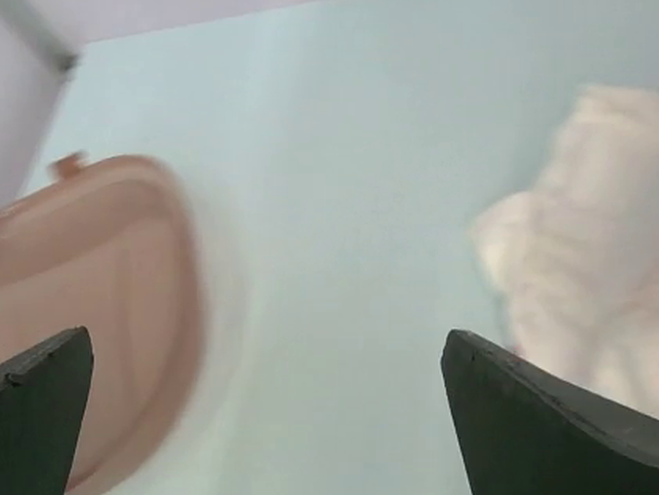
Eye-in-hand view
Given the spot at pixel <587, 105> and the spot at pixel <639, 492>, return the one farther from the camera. spot at pixel <587, 105>
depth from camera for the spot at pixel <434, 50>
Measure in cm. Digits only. 71.4
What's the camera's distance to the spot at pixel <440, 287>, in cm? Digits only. 57.4
